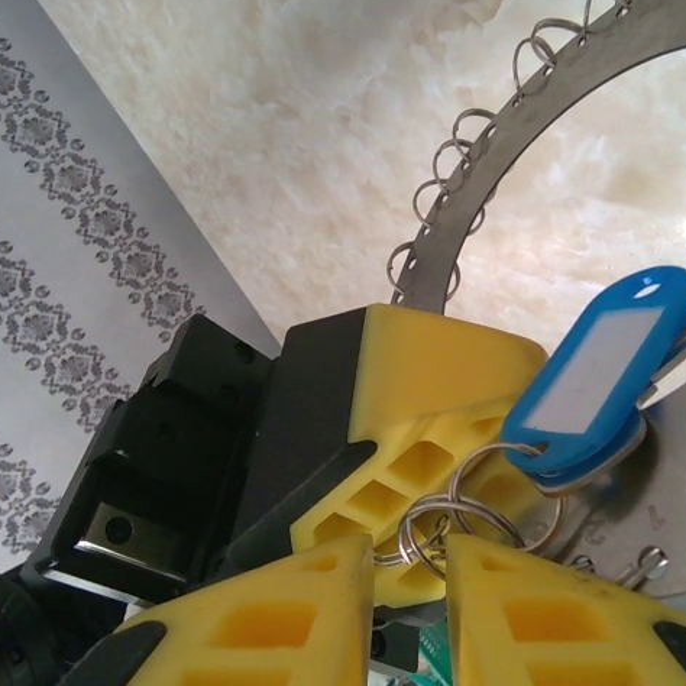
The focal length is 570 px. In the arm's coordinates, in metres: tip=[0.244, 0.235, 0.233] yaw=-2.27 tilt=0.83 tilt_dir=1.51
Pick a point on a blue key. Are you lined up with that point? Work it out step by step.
Blue key: pixel (602, 377)
Spot straight below the gripper: (502, 453)
Error right in the picture ≈ 0.008 m
Error up in the picture ≈ 0.024 m
Picture right, in the arm's axes = (cos(yaw), sin(yaw)) = (cos(-2.27), sin(-2.27)) = (-0.644, -0.765)
Picture up, in the arm's axes = (-sin(yaw), cos(yaw)) = (0.765, -0.644)
Move = error right × picture right + error up × picture up = 0.008 × (-0.644, -0.765) + 0.024 × (0.765, -0.644) = (0.013, -0.022) m
New position = tip + move = (0.244, 0.235) + (0.013, -0.022) = (0.257, 0.213) m
Length of the move = √(0.013² + (-0.022)²) = 0.026 m
Lined up (within 0.02 m)? 0.026 ≥ 0.02, so no
